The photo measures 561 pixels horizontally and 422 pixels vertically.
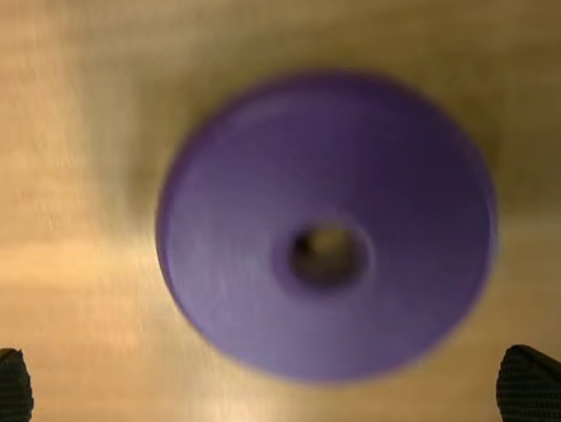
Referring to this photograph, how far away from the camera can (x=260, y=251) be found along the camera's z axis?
10.7 centimetres

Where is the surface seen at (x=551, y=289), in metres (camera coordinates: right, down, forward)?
(0.072, 0.021, 0.134)

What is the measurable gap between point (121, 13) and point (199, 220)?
0.158ft

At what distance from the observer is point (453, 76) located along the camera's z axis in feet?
0.363

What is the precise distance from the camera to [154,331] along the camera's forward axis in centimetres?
14.2

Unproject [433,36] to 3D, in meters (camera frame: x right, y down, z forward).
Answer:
(0.033, -0.037, 0.107)

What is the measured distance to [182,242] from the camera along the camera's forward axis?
0.107 meters

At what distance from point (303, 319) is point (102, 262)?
57 millimetres

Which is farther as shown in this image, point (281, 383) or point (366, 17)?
point (281, 383)

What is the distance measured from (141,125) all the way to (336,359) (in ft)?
0.238

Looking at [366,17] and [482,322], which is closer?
[366,17]

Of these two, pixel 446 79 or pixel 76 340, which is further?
pixel 76 340

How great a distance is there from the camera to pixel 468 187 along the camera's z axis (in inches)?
3.97

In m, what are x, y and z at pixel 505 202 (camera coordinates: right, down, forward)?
(0.055, -0.002, 0.123)

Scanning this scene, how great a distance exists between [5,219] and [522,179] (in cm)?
13.1

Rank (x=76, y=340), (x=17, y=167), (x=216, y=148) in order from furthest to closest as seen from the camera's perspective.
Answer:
1. (x=76, y=340)
2. (x=17, y=167)
3. (x=216, y=148)

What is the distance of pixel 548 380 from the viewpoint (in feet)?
0.234

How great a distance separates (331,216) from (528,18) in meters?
0.059

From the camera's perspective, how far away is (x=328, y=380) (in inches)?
4.81

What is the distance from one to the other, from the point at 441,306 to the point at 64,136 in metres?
0.097

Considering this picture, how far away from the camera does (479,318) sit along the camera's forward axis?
5.43 inches

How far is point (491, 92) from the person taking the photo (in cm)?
11.2

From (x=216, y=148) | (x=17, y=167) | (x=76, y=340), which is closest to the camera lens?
(x=216, y=148)
